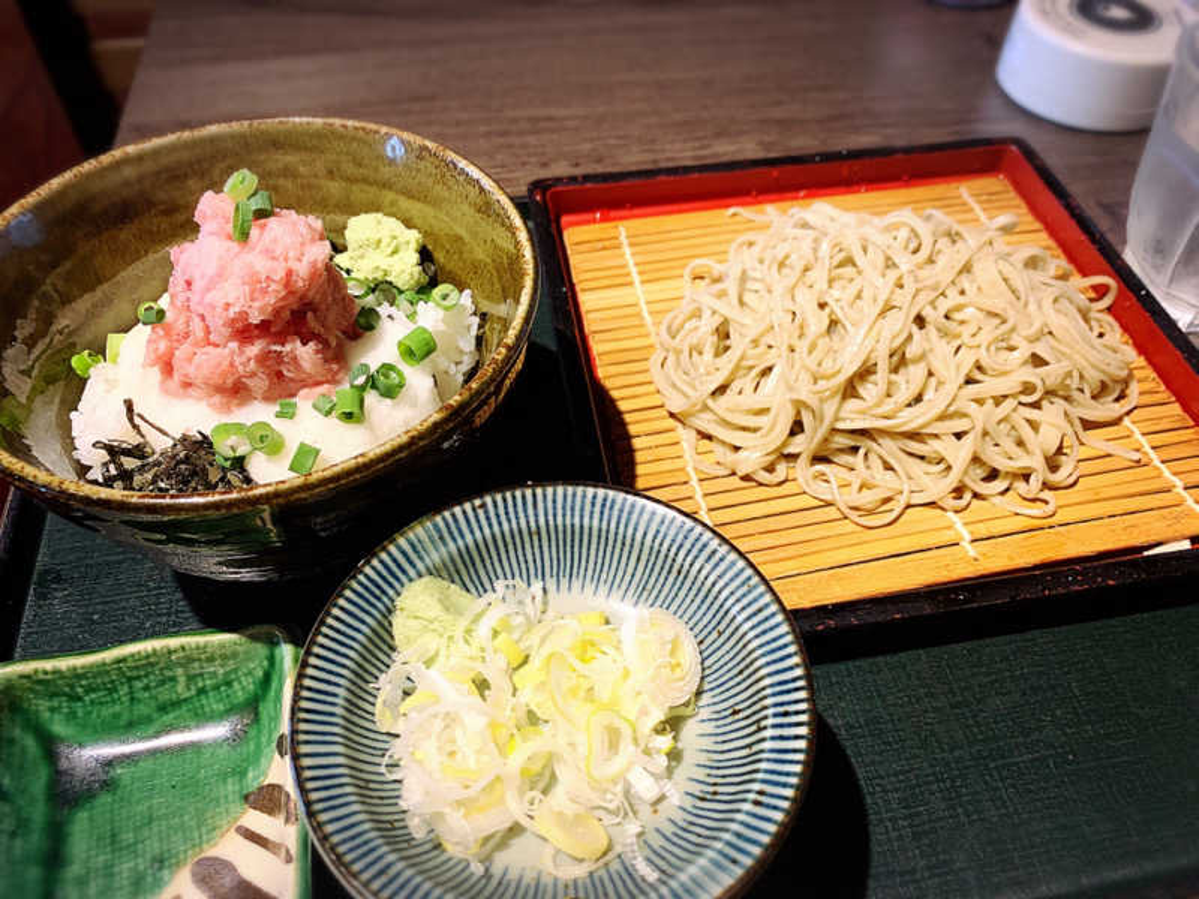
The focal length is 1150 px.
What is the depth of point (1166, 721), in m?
0.27
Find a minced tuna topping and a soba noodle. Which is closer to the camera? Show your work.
Minced tuna topping: at (252, 310), depth ~ 26.2 cm
Soba noodle: at (894, 363), depth ~ 34.3 cm
Compare the depths: 26.2 < 34.3
Answer: minced tuna topping
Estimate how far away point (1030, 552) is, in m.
0.30
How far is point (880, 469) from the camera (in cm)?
33.0
